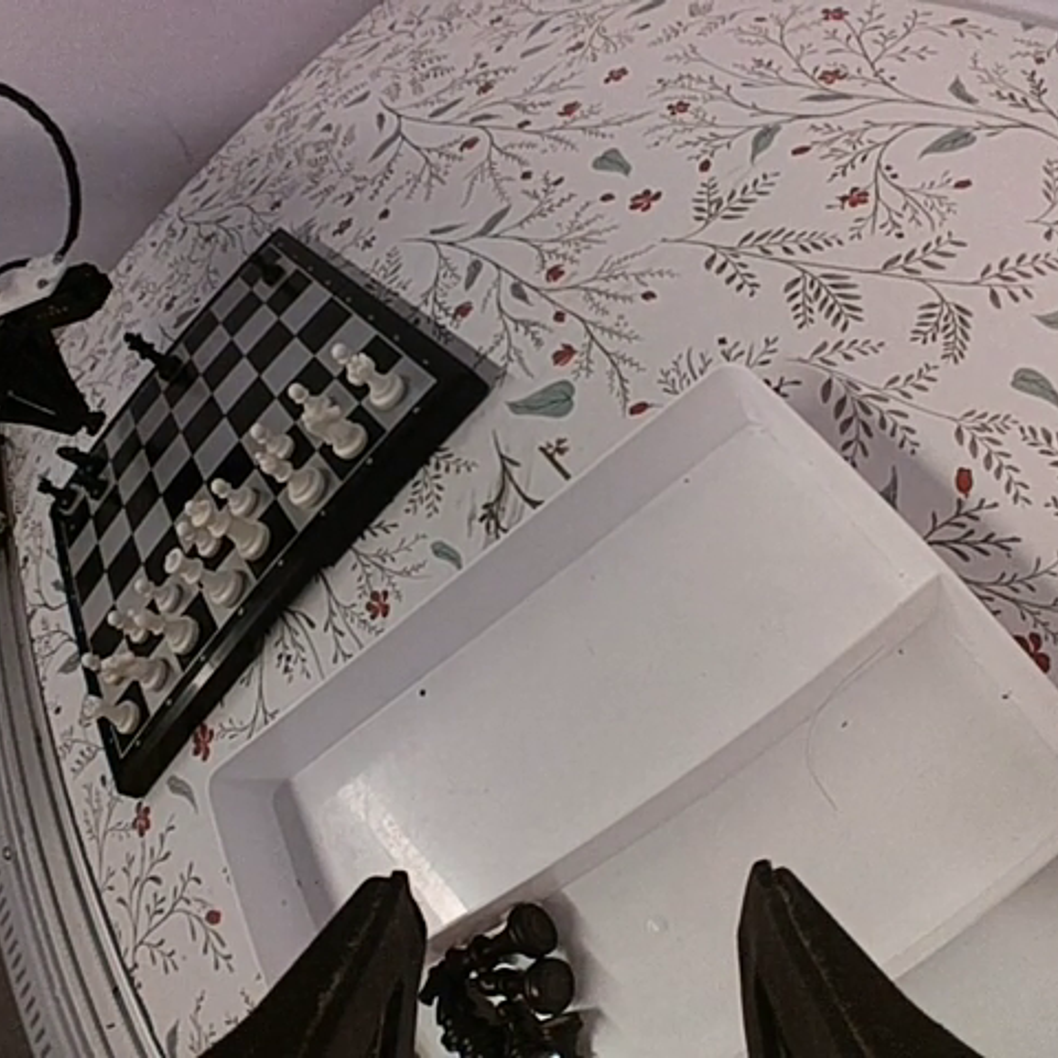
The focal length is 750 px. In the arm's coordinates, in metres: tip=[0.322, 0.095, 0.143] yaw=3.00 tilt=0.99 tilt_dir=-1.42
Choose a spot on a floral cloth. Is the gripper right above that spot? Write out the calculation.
Floral cloth: at (970, 232)
Spot straight below the gripper: (758, 888)
Gap right in the picture ≈ 0.128 m
Gap up in the picture ≈ 0.231 m
Picture right, in the arm's axes = (cos(yaw), sin(yaw)) = (cos(3.00), sin(3.00)) = (-0.990, 0.141)
Picture up, in the arm's axes = (-sin(yaw), cos(yaw)) = (-0.141, -0.990)
Move = gap right × picture right + gap up × picture up = 0.128 × (-0.990, 0.141) + 0.231 × (-0.141, -0.990) = (-0.159, -0.211) m
Goal = tip + move = (0.322, 0.095) + (-0.159, -0.211) = (0.163, -0.116) m
Length of the move = √((-0.159)² + (-0.211)²) = 0.264 m
Lined up (within 0.02 m)? 0.264 ≥ 0.02, so no
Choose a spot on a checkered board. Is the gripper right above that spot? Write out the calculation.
Checkered board: at (265, 331)
Spot straight below the gripper: (758, 888)
Gap right in the picture ≈ -0.256 m
Gap up in the picture ≈ 0.313 m
Picture right, in the arm's axes = (cos(yaw), sin(yaw)) = (cos(3.00), sin(3.00)) = (-0.990, 0.141)
Picture up, in the arm's axes = (-sin(yaw), cos(yaw)) = (-0.141, -0.990)
Move = gap right × picture right + gap up × picture up = -0.256 × (-0.990, 0.141) + 0.313 × (-0.141, -0.990) = (0.209, -0.346) m
Goal = tip + move = (0.322, 0.095) + (0.209, -0.346) = (0.531, -0.251) m
Length of the move = √(0.209² + (-0.346)²) = 0.404 m
Lined up (within 0.02 m)? 0.404 ≥ 0.02, so no
